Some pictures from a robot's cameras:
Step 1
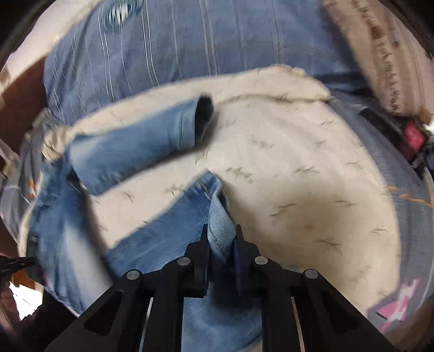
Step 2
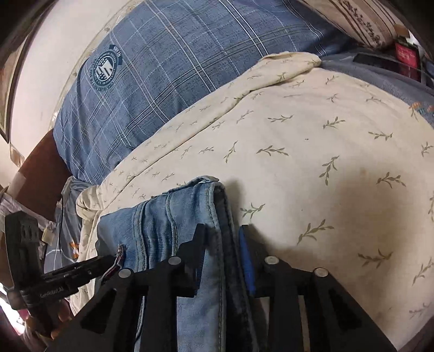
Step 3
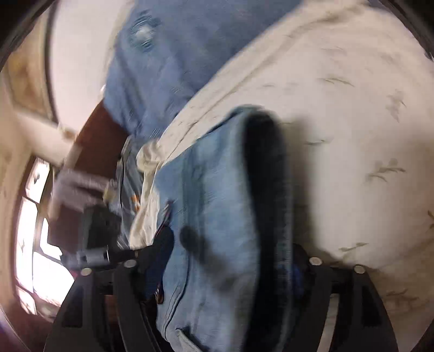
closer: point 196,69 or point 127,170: Point 196,69
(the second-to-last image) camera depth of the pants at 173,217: 5.4 inches
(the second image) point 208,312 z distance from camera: 3.5 inches
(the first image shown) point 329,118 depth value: 7.8 inches
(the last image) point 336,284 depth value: 2.2 inches
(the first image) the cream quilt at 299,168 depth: 6.4 inches
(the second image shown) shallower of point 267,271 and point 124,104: Point 267,271
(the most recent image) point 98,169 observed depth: 28.4 inches
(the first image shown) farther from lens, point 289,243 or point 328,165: Point 328,165
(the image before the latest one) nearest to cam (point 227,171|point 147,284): Point 147,284
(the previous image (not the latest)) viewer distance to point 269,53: 11.6 inches
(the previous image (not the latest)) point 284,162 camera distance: 5.1 inches
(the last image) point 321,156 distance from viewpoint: 4.2 inches
